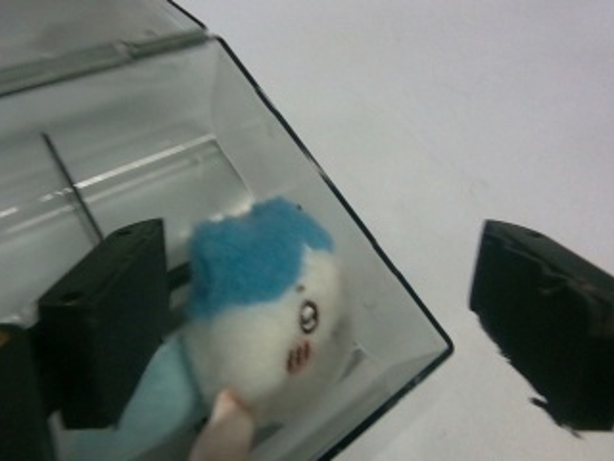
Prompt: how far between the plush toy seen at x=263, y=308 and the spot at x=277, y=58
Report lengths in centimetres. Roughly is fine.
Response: The distance is about 15 centimetres.

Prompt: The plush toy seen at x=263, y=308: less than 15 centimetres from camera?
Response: yes

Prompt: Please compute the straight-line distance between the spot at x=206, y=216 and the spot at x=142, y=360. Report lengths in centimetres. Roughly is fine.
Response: Estimated: 8 centimetres.

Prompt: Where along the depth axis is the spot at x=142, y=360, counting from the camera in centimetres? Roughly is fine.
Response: Roughly 8 centimetres.

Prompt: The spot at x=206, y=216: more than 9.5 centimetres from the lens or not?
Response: yes

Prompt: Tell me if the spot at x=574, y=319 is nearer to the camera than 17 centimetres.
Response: yes

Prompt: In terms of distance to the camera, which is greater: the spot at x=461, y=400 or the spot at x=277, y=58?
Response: It's the spot at x=277, y=58.

